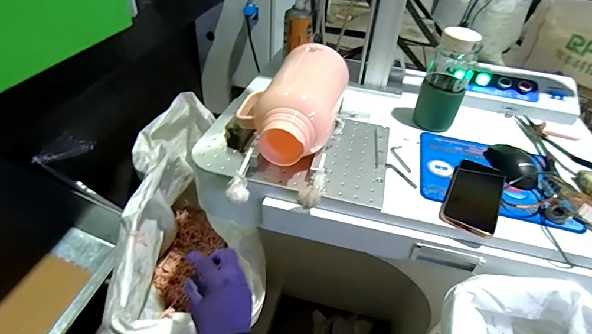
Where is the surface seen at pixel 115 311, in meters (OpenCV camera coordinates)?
(-0.299, 0.239, 0.601)

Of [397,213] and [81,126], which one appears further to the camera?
[81,126]

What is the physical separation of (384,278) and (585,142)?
56.9 cm

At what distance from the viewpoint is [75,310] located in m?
0.704

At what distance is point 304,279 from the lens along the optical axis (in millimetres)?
1047

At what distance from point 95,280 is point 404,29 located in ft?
6.202

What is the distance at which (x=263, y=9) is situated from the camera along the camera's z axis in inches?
51.30

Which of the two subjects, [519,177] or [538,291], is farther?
[519,177]

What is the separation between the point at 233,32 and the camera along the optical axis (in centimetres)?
136.9

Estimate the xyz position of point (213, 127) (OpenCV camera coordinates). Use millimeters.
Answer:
(-155, -74, 674)

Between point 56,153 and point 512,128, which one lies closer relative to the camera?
point 512,128

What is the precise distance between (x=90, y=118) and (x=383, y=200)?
2.455 feet

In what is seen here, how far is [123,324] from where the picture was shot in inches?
23.48

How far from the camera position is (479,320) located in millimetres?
481

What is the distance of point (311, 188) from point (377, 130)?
9.40 inches

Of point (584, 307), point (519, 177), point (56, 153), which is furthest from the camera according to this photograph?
point (56, 153)

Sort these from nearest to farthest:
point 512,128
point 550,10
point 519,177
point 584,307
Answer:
point 584,307 < point 519,177 < point 512,128 < point 550,10

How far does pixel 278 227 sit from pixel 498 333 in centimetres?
37.5

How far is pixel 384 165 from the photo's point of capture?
0.613 m

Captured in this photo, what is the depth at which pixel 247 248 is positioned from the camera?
800mm

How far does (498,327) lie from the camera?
0.526 m

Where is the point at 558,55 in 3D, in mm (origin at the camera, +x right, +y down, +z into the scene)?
(710, -301, 916)

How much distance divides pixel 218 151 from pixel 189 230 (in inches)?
24.45
